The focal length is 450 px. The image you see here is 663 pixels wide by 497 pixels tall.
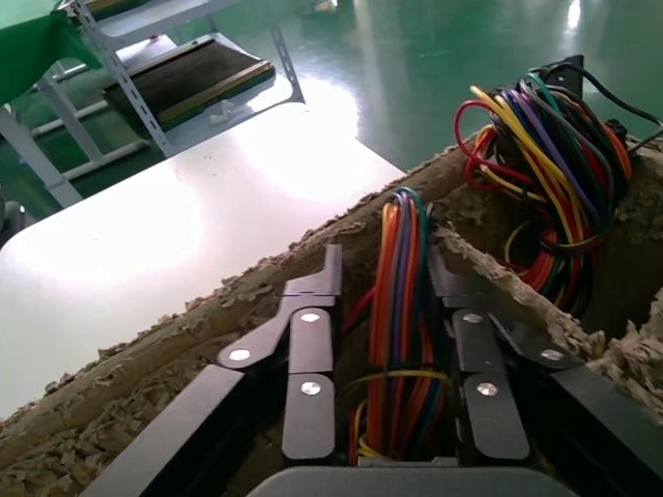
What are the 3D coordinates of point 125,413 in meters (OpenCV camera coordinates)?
(-0.074, 0.060, 0.165)

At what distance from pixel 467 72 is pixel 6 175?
103.00 inches

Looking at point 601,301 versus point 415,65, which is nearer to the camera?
point 601,301

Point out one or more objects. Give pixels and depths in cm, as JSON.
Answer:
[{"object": "power supply", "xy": [397, 342], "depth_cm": 13.0}]

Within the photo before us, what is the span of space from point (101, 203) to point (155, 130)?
2.218 ft

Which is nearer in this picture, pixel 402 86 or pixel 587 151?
pixel 587 151

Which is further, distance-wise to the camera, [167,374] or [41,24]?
[41,24]

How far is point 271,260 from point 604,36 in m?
2.635

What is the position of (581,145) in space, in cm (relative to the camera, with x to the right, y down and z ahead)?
(9.4, -3.9, 16.6)

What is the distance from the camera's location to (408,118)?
2125 mm

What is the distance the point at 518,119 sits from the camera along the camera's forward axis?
0.169 meters

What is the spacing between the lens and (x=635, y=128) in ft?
5.448

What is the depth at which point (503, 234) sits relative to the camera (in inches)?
8.36

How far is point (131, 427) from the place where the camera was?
0.541ft

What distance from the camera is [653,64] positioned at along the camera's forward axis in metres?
1.909

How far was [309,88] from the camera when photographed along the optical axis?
264.1cm

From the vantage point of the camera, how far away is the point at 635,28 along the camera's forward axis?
2.145 meters

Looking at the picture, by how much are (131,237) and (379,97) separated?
6.137 ft
